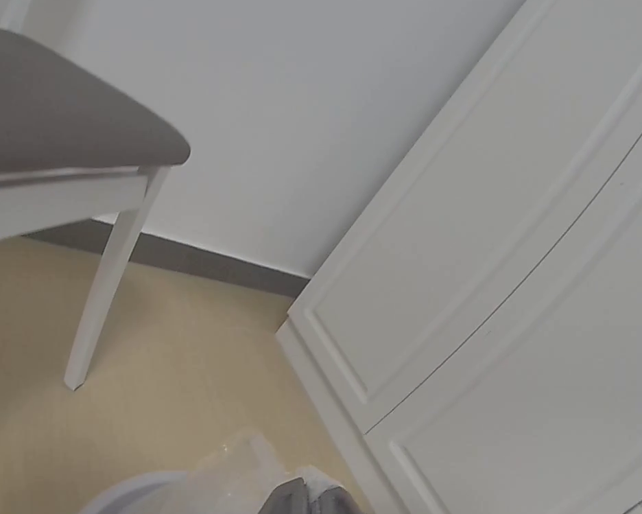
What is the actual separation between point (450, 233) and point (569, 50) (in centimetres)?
47.3

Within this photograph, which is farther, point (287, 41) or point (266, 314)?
point (266, 314)

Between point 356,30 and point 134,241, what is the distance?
2.335 ft

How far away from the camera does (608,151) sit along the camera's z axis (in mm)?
516

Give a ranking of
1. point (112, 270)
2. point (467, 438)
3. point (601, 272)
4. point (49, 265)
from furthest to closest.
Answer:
point (49, 265) > point (467, 438) > point (601, 272) > point (112, 270)

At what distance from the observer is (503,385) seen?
21.55 inches

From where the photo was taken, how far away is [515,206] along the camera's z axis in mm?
617

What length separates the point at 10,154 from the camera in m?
0.15

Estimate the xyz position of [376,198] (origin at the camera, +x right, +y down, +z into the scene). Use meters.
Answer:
(0.133, -0.142, 0.854)

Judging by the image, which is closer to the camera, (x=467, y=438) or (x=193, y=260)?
(x=467, y=438)

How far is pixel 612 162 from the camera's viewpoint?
1.670ft

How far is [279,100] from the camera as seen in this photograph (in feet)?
2.65

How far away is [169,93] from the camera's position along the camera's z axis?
0.68m

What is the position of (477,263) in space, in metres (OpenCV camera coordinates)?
(0.296, 0.007, 0.643)

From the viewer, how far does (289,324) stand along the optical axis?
962mm

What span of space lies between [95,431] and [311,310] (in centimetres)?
58.1

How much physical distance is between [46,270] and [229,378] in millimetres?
468

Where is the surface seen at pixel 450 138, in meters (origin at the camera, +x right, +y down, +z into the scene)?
(0.285, -0.264, 0.751)

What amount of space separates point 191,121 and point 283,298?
2.211 feet

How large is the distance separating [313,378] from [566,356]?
575 millimetres

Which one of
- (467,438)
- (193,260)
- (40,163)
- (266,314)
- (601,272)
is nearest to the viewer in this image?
(40,163)

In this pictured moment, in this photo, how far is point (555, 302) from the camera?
528 millimetres

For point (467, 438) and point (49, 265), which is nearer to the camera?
point (467, 438)
